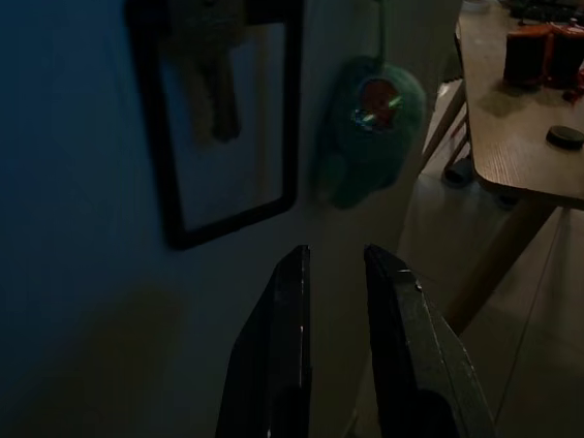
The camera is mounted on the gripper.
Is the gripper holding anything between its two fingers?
No, it's empty
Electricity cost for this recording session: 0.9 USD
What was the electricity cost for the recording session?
0.9 USD
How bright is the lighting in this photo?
Very dim
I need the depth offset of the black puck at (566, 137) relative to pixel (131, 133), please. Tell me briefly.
The black puck at (566, 137) sits 414 millimetres further back.
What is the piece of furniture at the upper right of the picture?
It is a wooden table with angled legs.
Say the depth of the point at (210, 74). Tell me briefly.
Maybe 146 millimetres.
